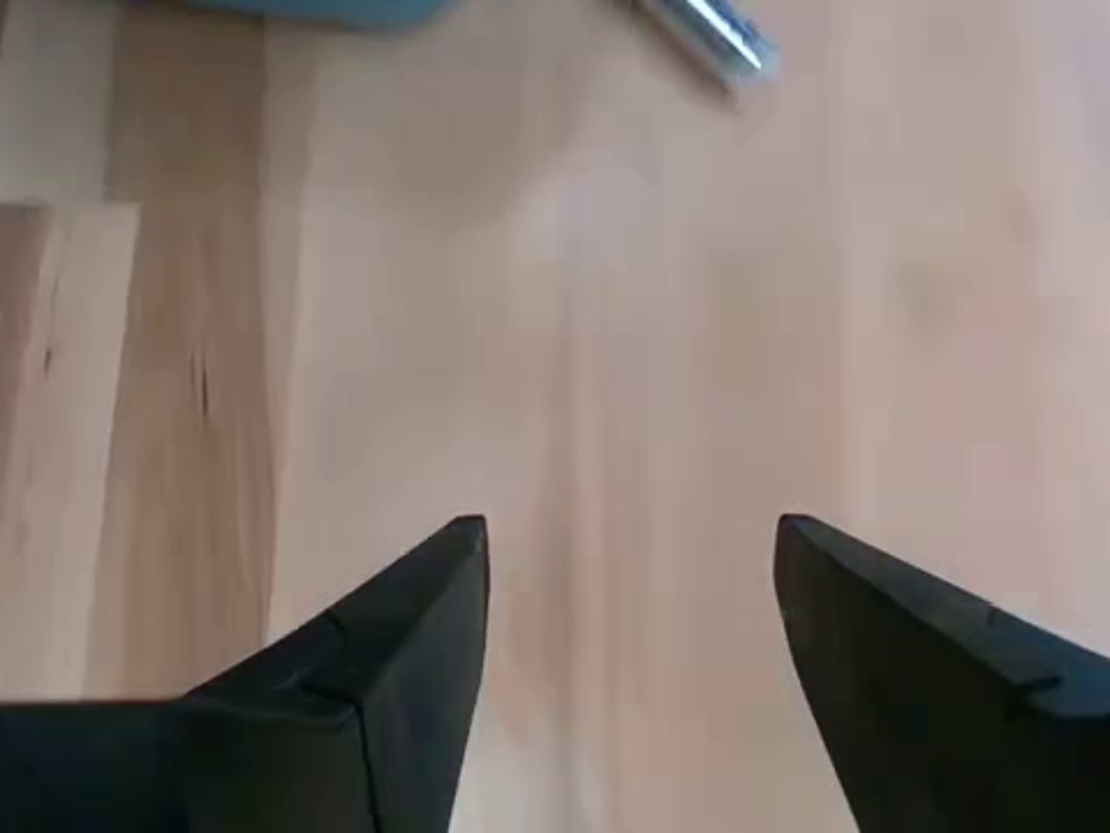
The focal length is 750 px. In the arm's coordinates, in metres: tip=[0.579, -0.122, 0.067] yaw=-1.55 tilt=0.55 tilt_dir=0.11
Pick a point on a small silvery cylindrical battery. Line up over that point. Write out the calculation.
Small silvery cylindrical battery: pixel (720, 35)
Where the gripper would land: (633, 549)
Error right in the image ≈ 0.024 m
Error up in the image ≈ 0.127 m
Image right, in the arm's axes = (cos(yaw), sin(yaw)) = (cos(-1.55), sin(-1.55)) = (0.021, -1.000)
Image up, in the arm's axes = (-sin(yaw), cos(yaw)) = (1.000, 0.021)
Move = error right × image right + error up × image up = 0.024 × (0.021, -1.000) + 0.127 × (1.000, 0.021) = (0.128, -0.021) m
New position = tip + move = (0.579, -0.122) + (0.128, -0.021) = (0.707, -0.143) m
Length of the move = √(0.128² + (-0.021)²) = 0.130 m
Lined up already (within 0.02 m)? 0.130 ≥ 0.02, so no
